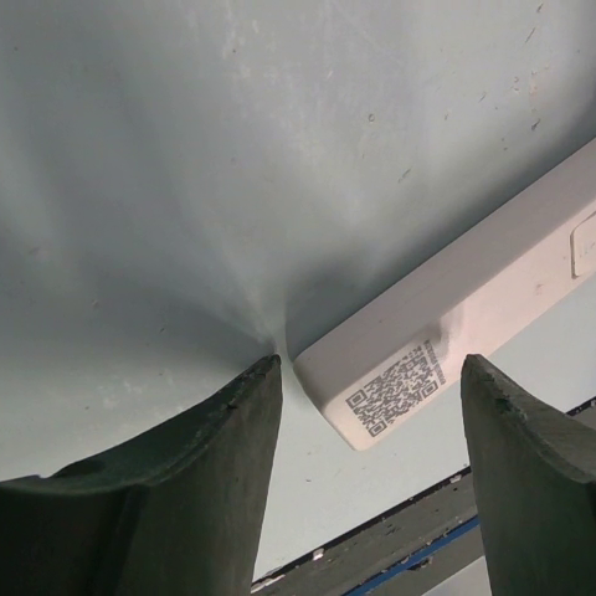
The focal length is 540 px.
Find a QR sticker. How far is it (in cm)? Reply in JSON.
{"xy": [409, 381], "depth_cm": 15.3}
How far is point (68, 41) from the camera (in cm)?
8.5
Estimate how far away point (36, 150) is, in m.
0.091
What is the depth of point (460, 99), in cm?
13.4
